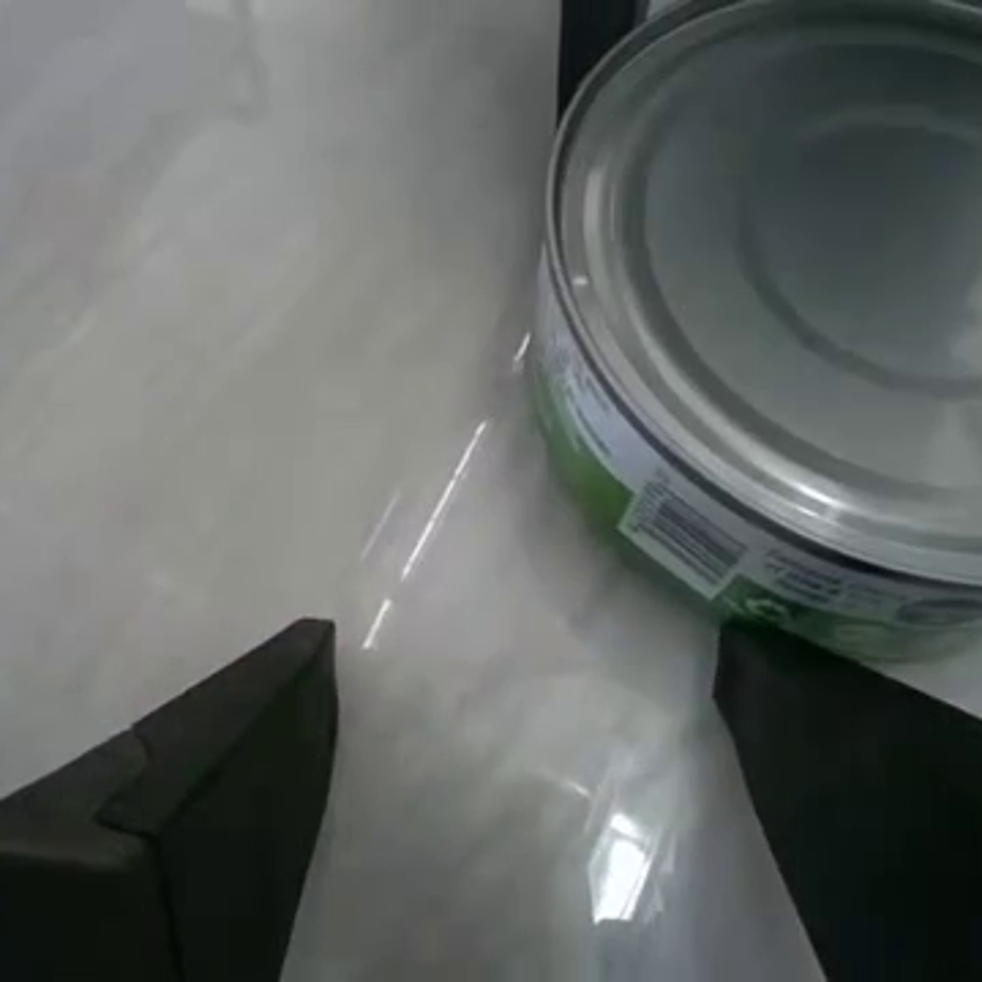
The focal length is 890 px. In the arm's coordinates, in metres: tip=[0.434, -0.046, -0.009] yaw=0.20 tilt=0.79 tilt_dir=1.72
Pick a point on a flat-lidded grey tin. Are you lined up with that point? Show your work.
Flat-lidded grey tin: at (928, 358)
Where the gripper would land if lowered straight down: (536, 654)
Error right in the picture ≈ 0.035 m
Error up in the picture ≈ 0.020 m
Picture right, in the arm's axes = (cos(yaw), sin(yaw)) = (cos(0.20), sin(0.20)) = (0.980, 0.199)
Picture up, in the arm's axes = (-sin(yaw), cos(yaw)) = (-0.199, 0.980)
Move = error right × picture right + error up × picture up = 0.035 × (0.980, 0.199) + 0.020 × (-0.199, 0.980) = (0.030, 0.027) m
Target = tip + move = (0.434, -0.046) + (0.030, 0.027) = (0.464, -0.019) m
Length of the move = √(0.030² + 0.027²) = 0.040 m
Lined up (within 0.02 m)? 0.040 ≥ 0.02, so no
